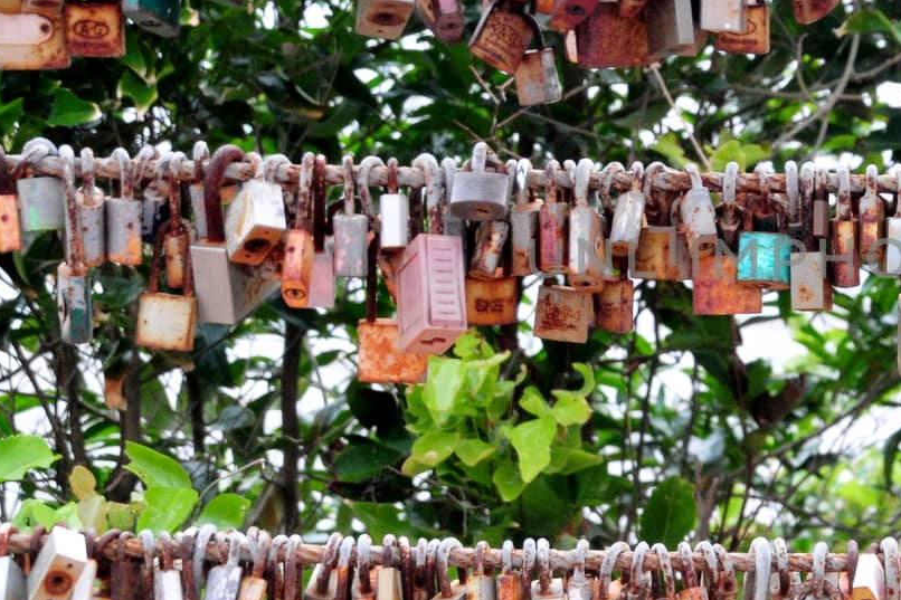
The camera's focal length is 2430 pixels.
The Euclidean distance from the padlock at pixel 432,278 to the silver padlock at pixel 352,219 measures 0.046 m.
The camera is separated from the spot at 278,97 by 1.697 m.
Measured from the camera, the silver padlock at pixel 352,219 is 1.079 m away.
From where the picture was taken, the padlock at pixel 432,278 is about 1.069 m away.
